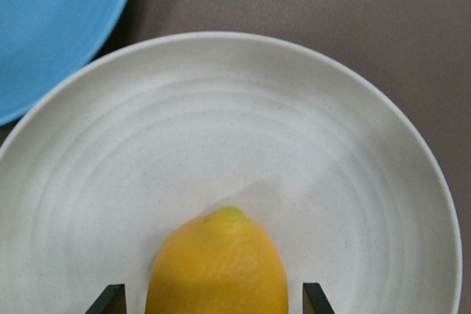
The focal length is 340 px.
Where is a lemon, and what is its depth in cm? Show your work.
Location: (217, 310)
Edges: (147, 292), (287, 292)
Apparent size = 287 - 147 = 140 px
Physical size ≈ 5.8 cm
Depth = focal length * physical size / apparent size = 340 * 5.8 / 140 = 14.1 cm
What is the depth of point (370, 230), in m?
0.162
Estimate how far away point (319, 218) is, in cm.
16.3
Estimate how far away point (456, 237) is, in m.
0.151
